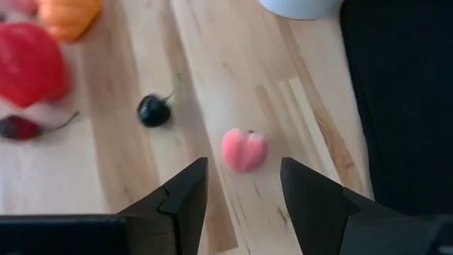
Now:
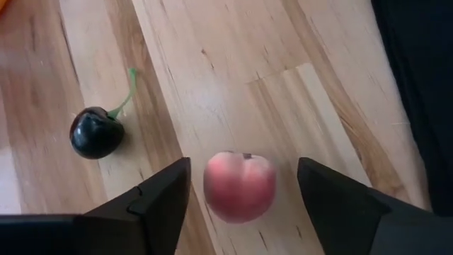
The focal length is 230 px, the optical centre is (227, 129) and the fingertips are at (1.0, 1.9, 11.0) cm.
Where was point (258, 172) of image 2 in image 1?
[257, 143]
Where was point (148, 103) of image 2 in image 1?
[186, 96]
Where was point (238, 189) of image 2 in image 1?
[243, 152]
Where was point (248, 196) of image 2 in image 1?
[249, 157]
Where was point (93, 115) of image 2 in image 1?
[153, 99]
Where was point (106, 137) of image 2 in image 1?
[161, 114]
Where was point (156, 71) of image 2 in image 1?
[192, 76]
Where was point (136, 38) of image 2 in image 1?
[179, 52]
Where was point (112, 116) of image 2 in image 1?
[164, 100]
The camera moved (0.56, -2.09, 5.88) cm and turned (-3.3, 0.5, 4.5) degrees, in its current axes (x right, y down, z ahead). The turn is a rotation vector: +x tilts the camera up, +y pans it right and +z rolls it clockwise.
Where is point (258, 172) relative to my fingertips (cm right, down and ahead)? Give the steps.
In image 1: (257, 143)
Lens distortion: small
With the camera's turn undone = (257, 143) rotated by (3.3, -0.5, -4.5) degrees = (255, 127)
Shift in y = 127 - 172 = -45 px
Pixels from centre = 127 - 129 = -2 px
Depth = (focal length × move down - pixels from centre × move ahead) / shift = (230 × (-2.09) - (-2) × 5.88) / (-45) = (-480.7 - (-11.76)) / (-45) = -468.94 / (-45) = 10.4 cm
Right of the camera = (x - centre x) × depth / focal length = (258 - 227) × 10.4 / 230 = 1.4 cm
Down from the camera = (y - centre y) × depth / focal length = (172 - 129) × 10.4 / 230 = 1.9 cm
Offset = (right, down, depth) - fingertips = (1.4, 1.9, 10.4) - (1.0, 1.9, 11.0) = (0.4, 0.0, -0.6) cm
Between the fingers? yes
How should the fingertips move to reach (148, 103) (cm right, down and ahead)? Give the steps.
In image 1: (186, 96)
Lens distortion: small
With the camera's turn undone = (186, 96) rotated by (3.3, -0.5, -4.5) degrees = (181, 86)
Shift in x = 181 - 148 = 33 px
Pixels from centre = 181 - 227 = -46 px
Depth = (focal length × move right - pixels from centre × move ahead) / shift = (230 × 0.56 - (-46) × 5.88) / 33 = (128.8 - (-270.48)) / 33 = 399.28 / 33 = 12.1 cm
Right of the camera = (x - centre x) × depth / focal length = (148 - 227) × 12.1 / 230 = -4.2 cm
Down from the camera = (y - centre y) × depth / focal length = (103 - 129) × 12.1 / 230 = -1.4 cm
Offset = (right, down, depth) - fingertips = (-4.2, -1.4, 12.1) - (1.0, 1.9, 11.0) = (-5.2, -3.3, 1.1) cm
Between the fingers? no
